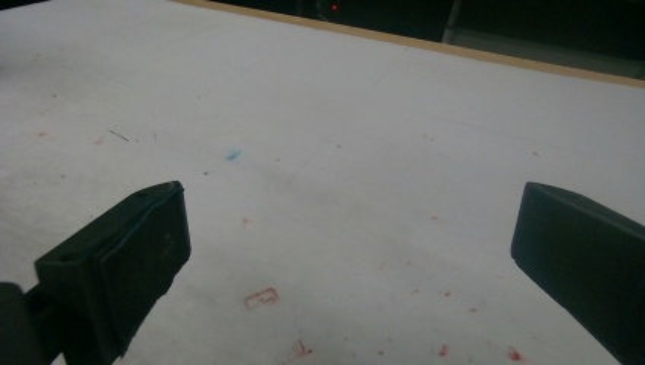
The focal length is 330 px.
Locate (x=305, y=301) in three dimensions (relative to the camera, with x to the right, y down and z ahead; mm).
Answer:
(-7, 50, 139)

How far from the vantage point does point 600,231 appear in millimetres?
66

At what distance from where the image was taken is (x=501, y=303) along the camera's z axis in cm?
14.2

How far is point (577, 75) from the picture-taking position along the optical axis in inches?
13.93

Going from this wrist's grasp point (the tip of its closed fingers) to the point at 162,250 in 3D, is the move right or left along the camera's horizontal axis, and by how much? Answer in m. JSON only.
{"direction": "left", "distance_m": 0.045}

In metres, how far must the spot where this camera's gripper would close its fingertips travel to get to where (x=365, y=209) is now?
0.072

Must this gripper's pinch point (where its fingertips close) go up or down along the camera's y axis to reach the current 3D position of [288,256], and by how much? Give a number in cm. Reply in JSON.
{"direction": "down", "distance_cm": 2.9}

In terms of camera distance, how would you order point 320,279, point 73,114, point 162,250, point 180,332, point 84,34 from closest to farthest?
point 162,250 < point 180,332 < point 320,279 < point 73,114 < point 84,34

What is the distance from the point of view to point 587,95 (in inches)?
12.28

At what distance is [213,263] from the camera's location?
152mm

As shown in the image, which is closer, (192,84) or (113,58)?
(192,84)

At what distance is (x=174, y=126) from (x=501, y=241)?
22.2cm

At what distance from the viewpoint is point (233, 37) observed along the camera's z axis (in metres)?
0.392

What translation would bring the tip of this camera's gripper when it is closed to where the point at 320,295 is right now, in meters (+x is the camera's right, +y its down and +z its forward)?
(-0.010, 0.042, 0.029)

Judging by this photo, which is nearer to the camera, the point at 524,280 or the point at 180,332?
the point at 180,332

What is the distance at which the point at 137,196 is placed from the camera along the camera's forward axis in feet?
0.254

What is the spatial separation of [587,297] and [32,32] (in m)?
0.533

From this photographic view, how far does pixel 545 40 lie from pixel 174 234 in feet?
5.528

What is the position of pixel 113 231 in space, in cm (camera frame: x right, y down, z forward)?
(-3.8, 0.9, 6.1)

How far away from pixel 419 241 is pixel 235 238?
0.092 m

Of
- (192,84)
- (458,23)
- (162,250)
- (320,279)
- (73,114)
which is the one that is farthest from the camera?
(458,23)

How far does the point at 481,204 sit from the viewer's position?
0.189 meters

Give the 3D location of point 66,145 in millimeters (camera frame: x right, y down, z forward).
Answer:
(-171, -25, 219)

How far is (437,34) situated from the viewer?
1.511m

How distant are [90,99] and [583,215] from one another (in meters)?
0.321

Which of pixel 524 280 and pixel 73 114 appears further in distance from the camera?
pixel 73 114

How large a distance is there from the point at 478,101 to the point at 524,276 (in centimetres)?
18.5
